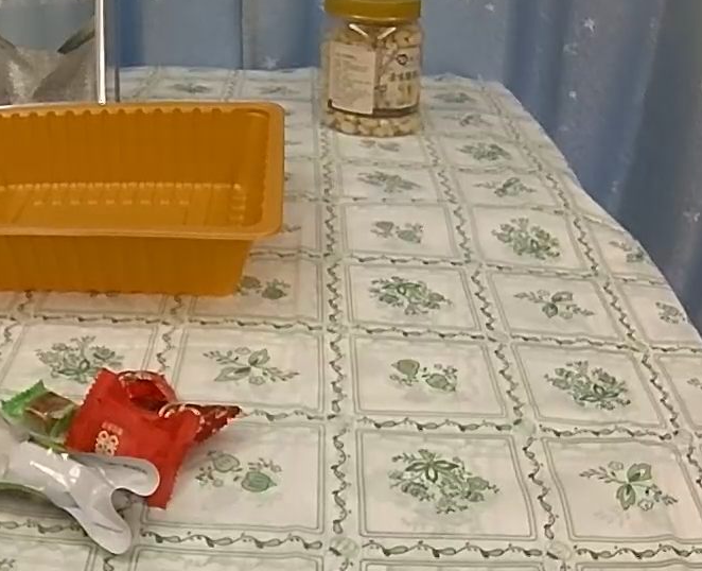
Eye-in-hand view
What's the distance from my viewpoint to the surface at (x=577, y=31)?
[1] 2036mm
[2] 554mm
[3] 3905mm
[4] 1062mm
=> 4
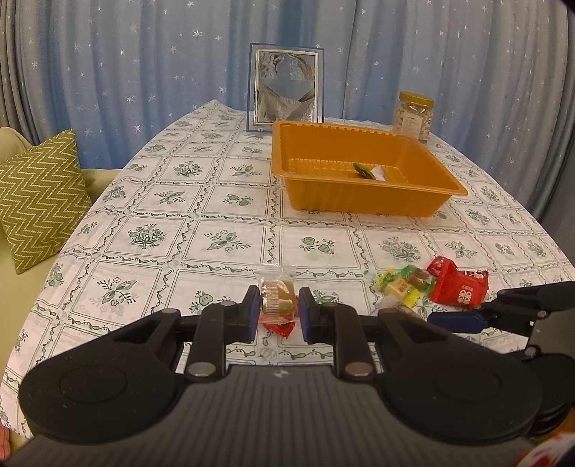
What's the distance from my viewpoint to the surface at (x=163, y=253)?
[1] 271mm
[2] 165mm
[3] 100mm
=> 1
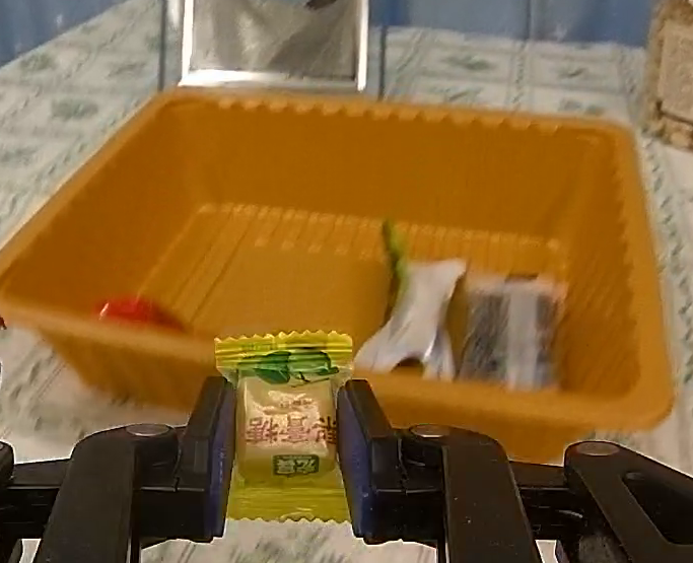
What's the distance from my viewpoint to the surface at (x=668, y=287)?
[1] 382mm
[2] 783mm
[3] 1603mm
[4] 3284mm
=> 1
